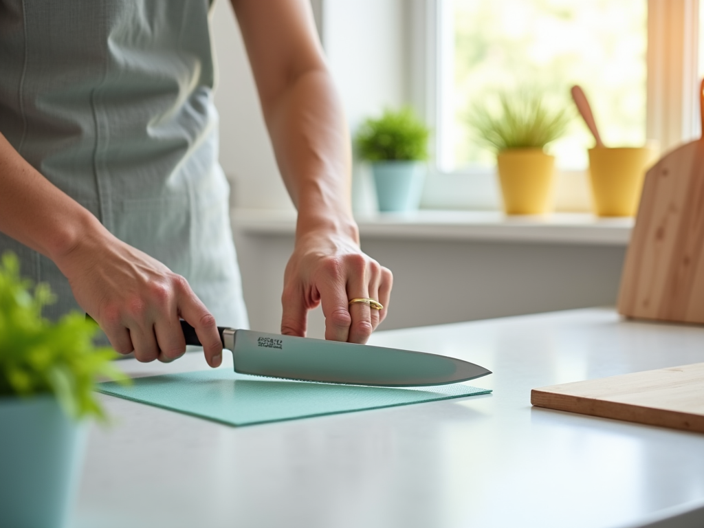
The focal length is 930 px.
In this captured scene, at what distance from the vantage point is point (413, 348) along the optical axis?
109 cm

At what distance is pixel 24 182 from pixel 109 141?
257mm

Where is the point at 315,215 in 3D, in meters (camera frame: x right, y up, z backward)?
(-0.04, 0.06, -1.07)

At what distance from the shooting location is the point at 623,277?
143 cm

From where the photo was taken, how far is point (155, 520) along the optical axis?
1.58 ft

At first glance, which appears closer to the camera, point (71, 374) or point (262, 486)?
point (71, 374)

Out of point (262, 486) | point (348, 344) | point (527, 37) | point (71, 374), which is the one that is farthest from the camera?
point (527, 37)

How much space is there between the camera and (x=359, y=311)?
924 millimetres

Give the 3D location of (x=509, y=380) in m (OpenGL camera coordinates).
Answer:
(0.15, -0.11, -0.89)

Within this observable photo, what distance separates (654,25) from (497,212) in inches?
20.8

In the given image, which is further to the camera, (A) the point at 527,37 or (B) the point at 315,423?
(A) the point at 527,37

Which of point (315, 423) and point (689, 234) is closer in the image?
point (315, 423)

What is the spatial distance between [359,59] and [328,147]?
1070 mm

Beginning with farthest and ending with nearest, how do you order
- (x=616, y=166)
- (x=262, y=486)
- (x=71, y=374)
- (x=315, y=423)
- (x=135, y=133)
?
(x=616, y=166)
(x=135, y=133)
(x=315, y=423)
(x=262, y=486)
(x=71, y=374)

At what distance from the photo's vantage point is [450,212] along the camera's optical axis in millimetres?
2166

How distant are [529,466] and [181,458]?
0.73 feet

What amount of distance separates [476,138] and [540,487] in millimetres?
1714

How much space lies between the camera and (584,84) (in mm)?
2021

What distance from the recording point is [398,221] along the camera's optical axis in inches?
78.0

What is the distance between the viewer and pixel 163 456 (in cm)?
61

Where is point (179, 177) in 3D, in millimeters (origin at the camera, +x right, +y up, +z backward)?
(-235, 118, -1263)

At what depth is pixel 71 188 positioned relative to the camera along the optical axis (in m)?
1.14

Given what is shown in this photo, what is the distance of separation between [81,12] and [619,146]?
3.33ft
